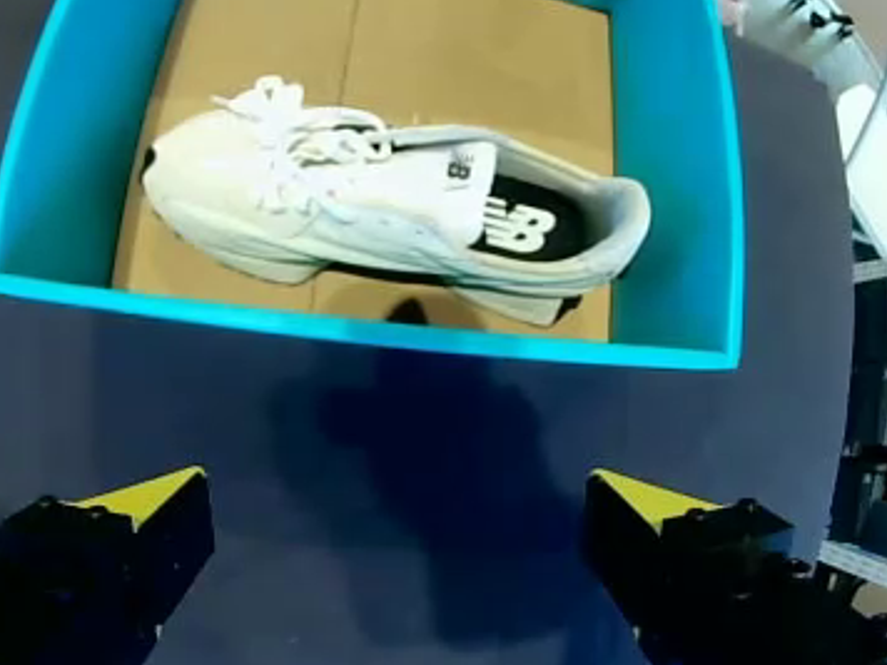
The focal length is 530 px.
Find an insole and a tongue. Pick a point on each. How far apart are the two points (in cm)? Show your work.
Insole: at (531, 222), depth ≈ 31.1 cm
Tongue: at (439, 185), depth ≈ 24.2 cm
Offset in the image plane ≈ 6.2 cm
Depth offset = 31.1 − 24.2 = 6.9 cm
Distance = √(offset in the image plane² + depth offset²) = √(6.2² + 6.9²) = 9.3 cm
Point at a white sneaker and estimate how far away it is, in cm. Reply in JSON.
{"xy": [282, 188], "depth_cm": 25.9}
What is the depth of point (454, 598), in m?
0.332
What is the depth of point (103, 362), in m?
0.326
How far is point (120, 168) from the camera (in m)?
0.320
